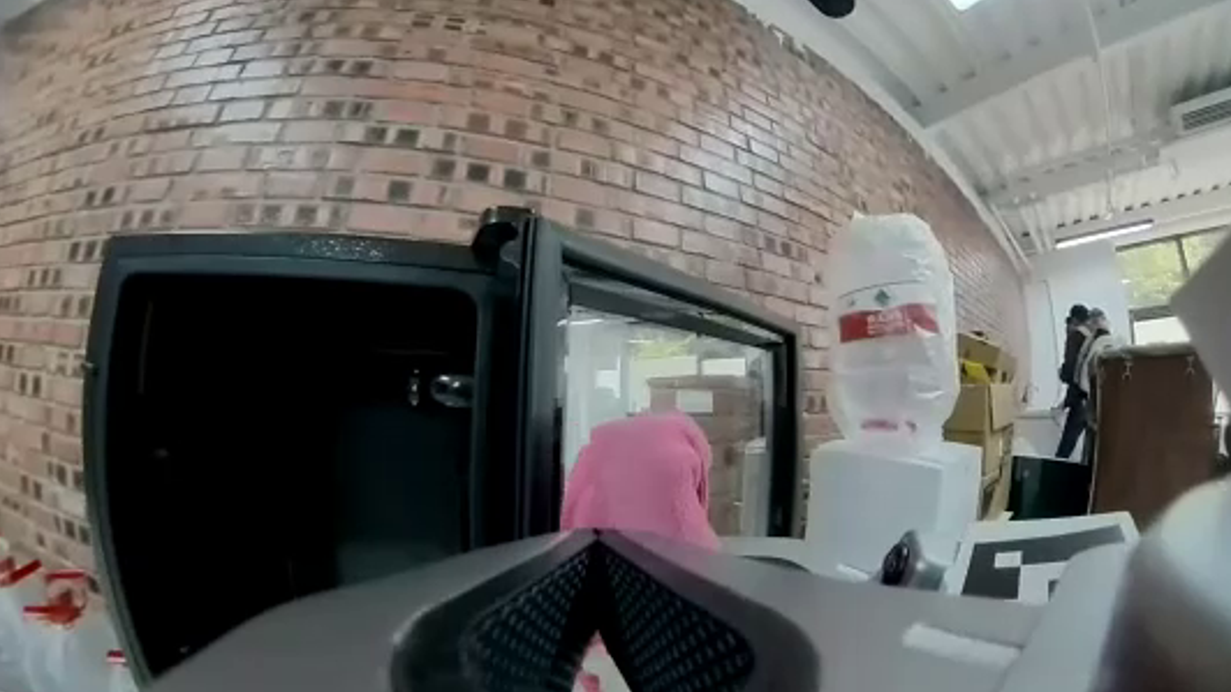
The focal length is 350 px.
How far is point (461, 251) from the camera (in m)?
0.233
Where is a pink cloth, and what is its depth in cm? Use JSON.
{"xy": [639, 475], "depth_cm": 13.5}
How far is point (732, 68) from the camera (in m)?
0.885
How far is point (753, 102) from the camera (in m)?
0.899
